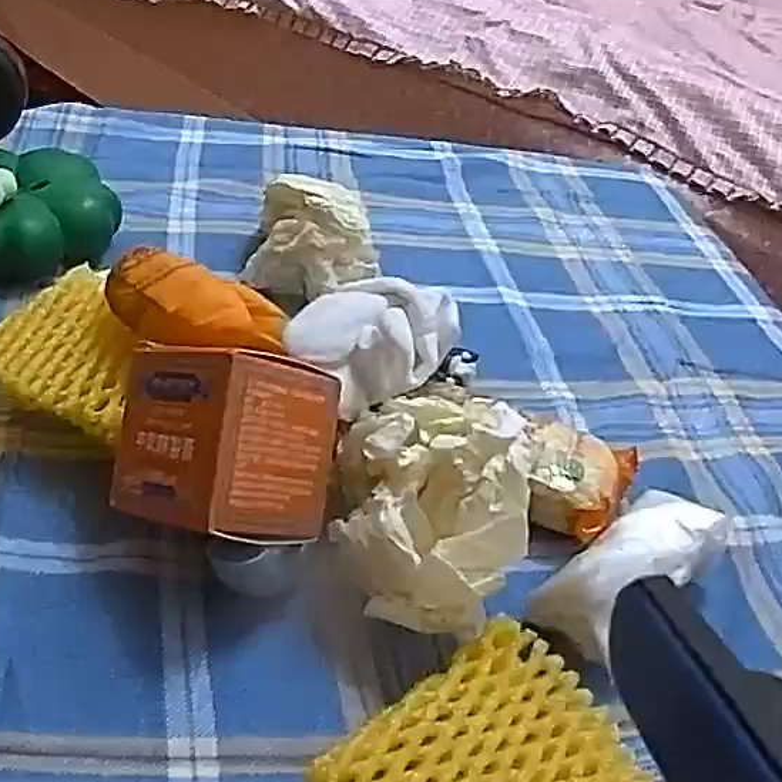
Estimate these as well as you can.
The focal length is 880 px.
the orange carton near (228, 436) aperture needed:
6.0 cm.
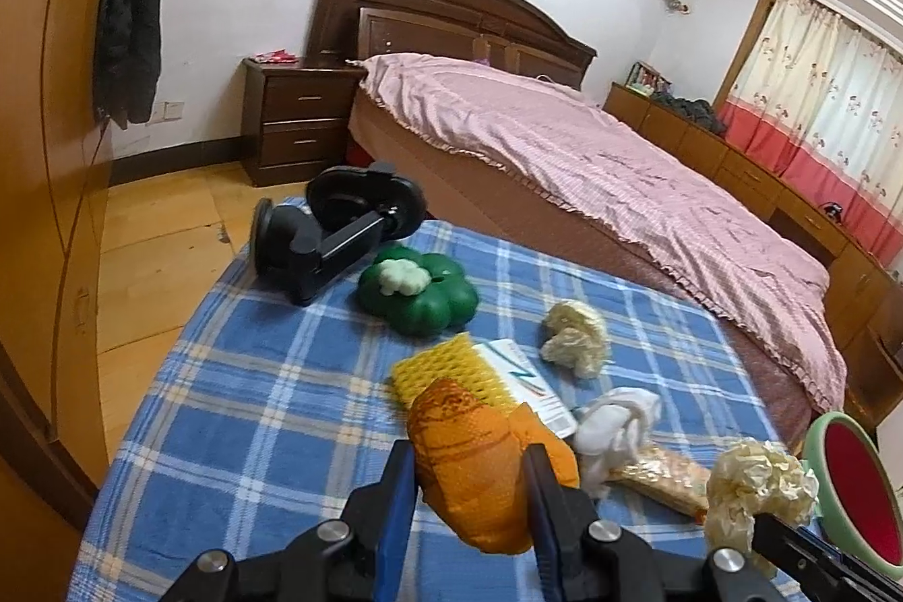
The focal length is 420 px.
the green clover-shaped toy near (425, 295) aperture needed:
9.4 cm.
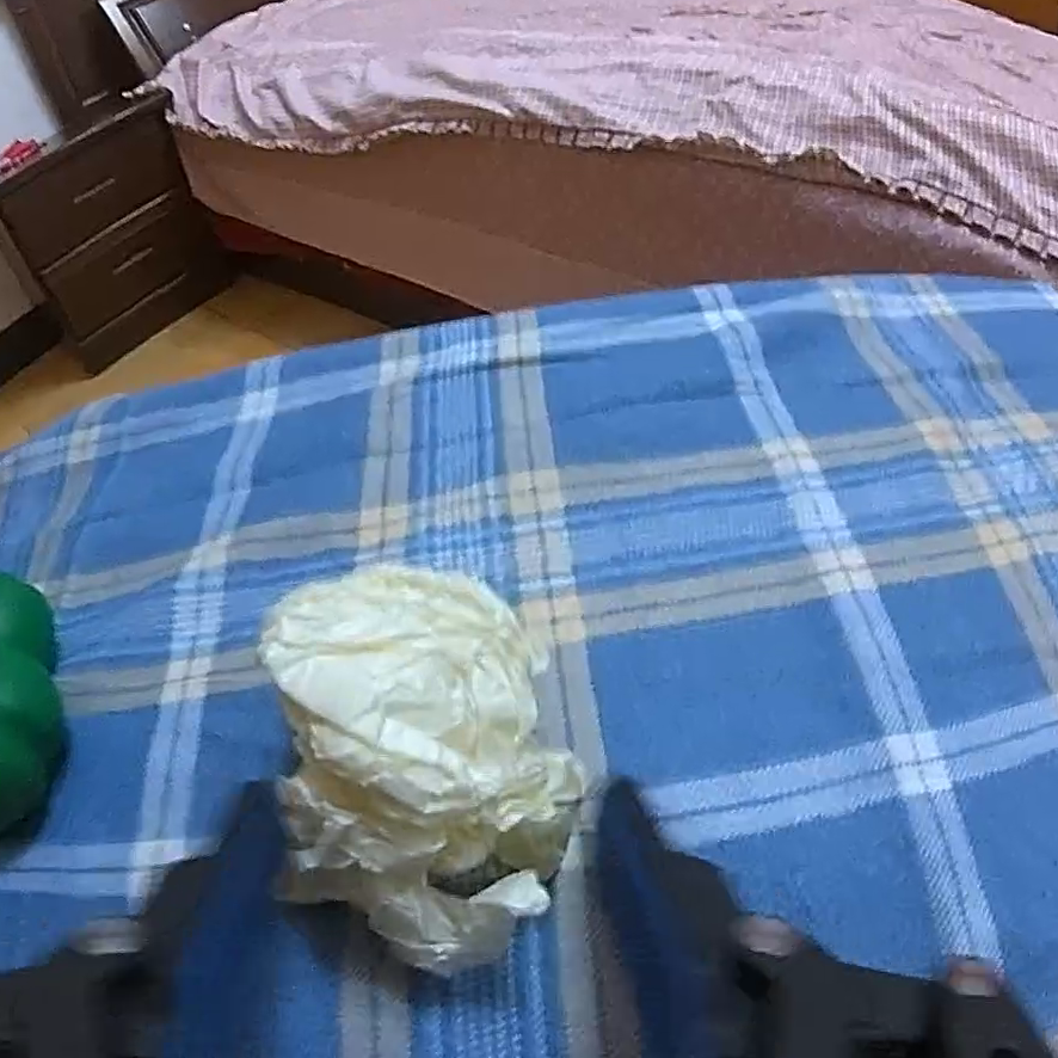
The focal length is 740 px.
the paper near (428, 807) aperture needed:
4.6 cm.
